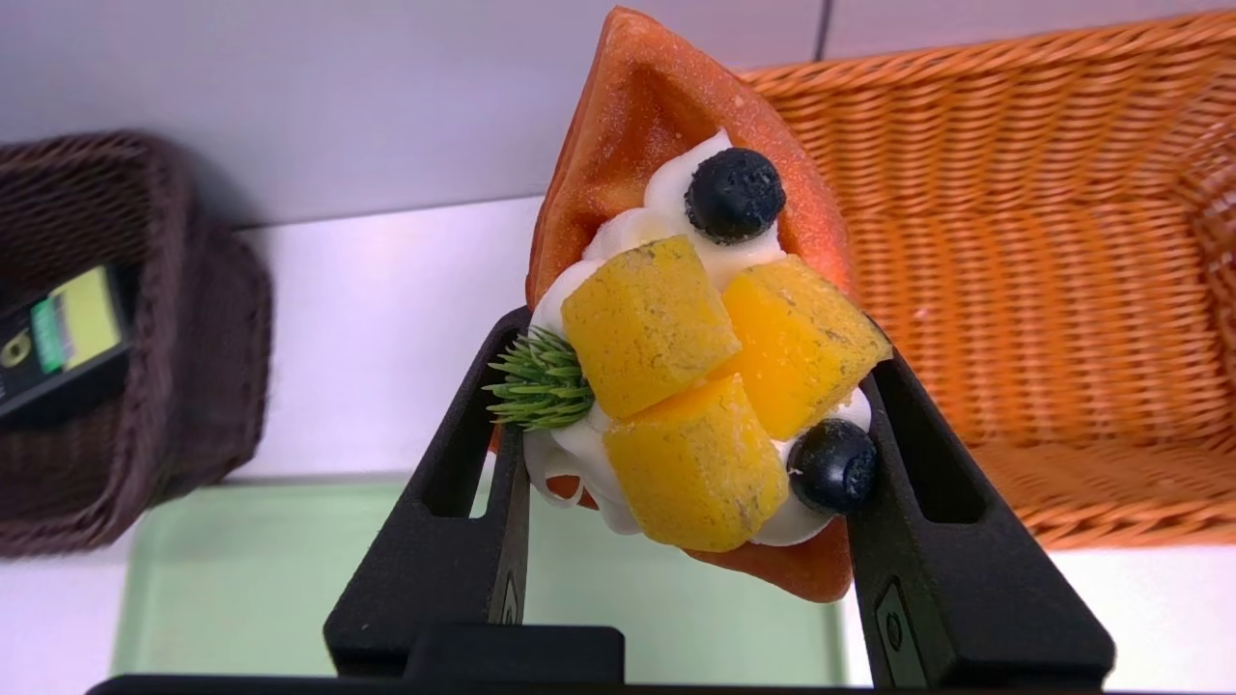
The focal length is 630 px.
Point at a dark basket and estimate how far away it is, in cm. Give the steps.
Pixel: (97, 191)
Endpoints: (135, 134), (135, 519)
Apparent span = 519 - 134 = 385 px
Real span ≈ 18.1 cm
Depth = focal length × real span / apparent span = 630 × 18.1 / 385 = 29.6 cm
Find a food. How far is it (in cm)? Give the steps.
Pixel: (692, 452)
Endpoints: (669, 399), (733, 547)
Apparent span = √((733 - 669)² + (547 - 399)²) = 161 px
Real span ≈ 2.3 cm
Depth = focal length × real span / apparent span = 630 × 2.3 / 161 = 9.0 cm
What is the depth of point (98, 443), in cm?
37.6
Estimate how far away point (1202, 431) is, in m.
0.273
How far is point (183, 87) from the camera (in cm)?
27.5
